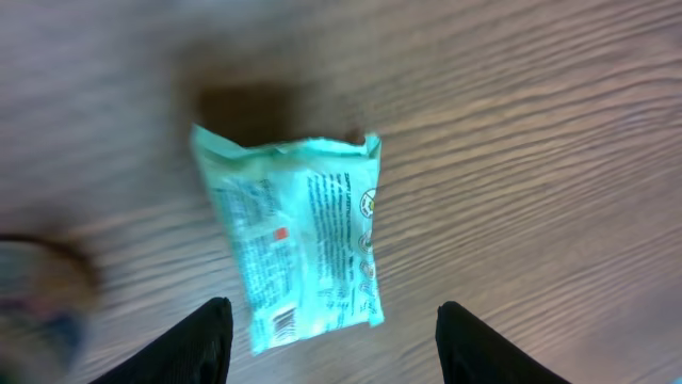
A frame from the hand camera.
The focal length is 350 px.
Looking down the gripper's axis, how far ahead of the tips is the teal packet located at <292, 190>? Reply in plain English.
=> The remaining forward travel before the fingers are even with the teal packet located at <292, 190> is 5.7 cm.
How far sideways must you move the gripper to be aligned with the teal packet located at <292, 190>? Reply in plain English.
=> Measured left/right from the fingertips, the teal packet located at <292, 190> sits 1.9 cm left.
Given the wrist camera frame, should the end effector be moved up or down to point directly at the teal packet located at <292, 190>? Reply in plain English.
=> For the jaws to point directly at the teal packet located at <292, 190>, the camera frame direction is up.
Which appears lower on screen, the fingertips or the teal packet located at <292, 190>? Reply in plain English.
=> In the picture, the fingertips appear lower than the teal packet located at <292, 190>.
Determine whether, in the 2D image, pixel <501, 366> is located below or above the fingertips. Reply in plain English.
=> Pixel <501, 366> appears below the fingertips in the 2D image.
